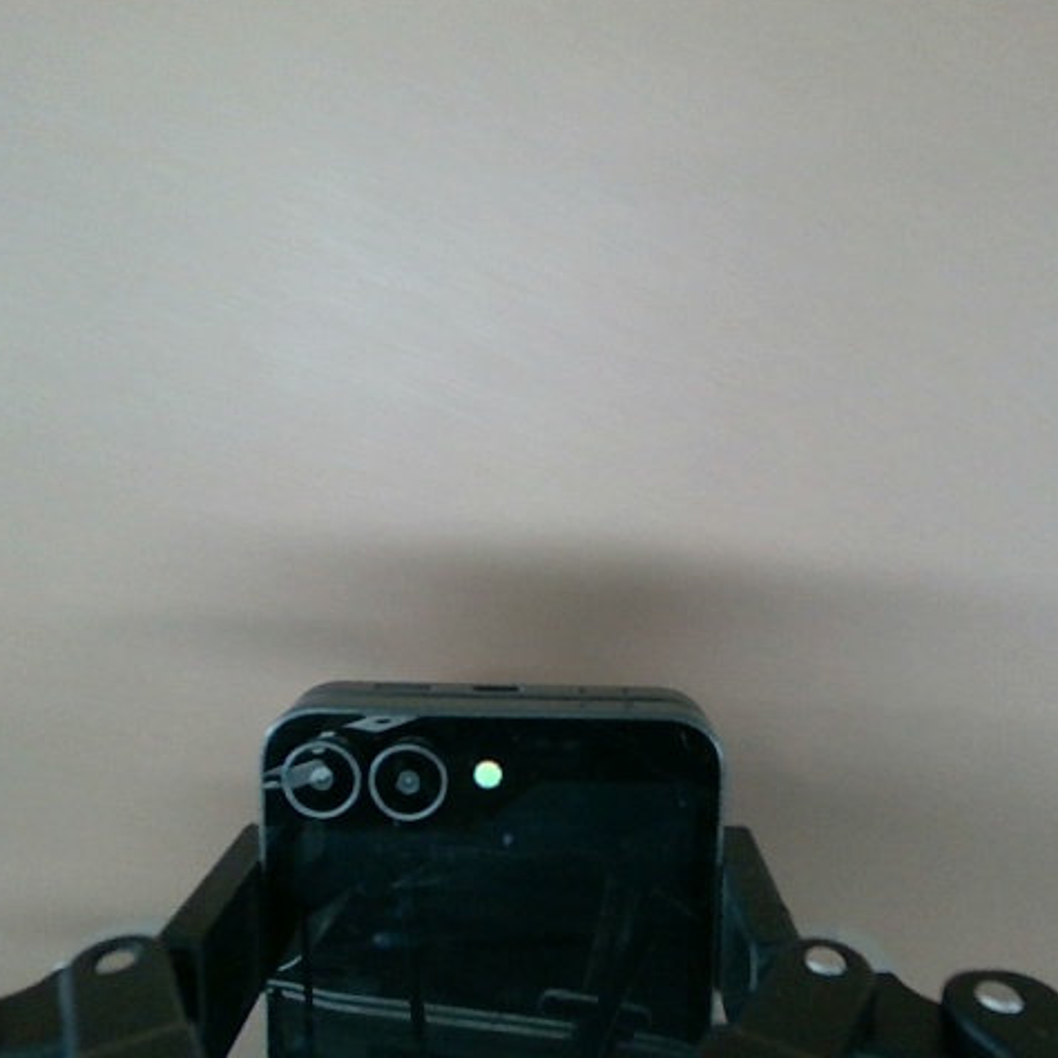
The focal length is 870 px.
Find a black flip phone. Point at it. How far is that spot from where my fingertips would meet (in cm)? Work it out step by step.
Where the fingertips would meet: at (497, 859), depth ≈ 16.4 cm
Black flip phone: at (492, 855), depth ≈ 13.1 cm
Forward = object depth - fingertip depth = 13.1 - 16.4 = -3.3 cm
Right of the fingertips ≈ 0.1 cm
Down from the fingertips ≈ -1.3 cm
Total distance = √(forward² + right² + down²) = √((-3.3)² + 0.1² + (-1.3)²) = 3.5 cm
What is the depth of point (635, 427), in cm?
21.5
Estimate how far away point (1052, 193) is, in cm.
21.1
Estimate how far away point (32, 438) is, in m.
0.21
